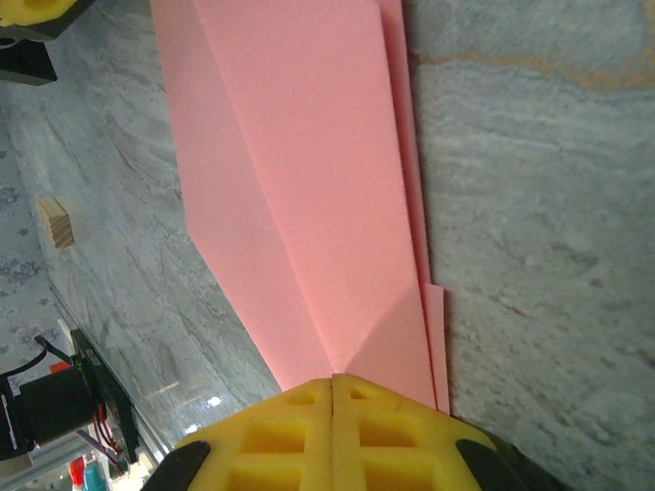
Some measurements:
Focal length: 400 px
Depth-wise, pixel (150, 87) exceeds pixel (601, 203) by 9 cm.
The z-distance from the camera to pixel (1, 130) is 56 cm.
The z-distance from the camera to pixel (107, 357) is 36 cm.
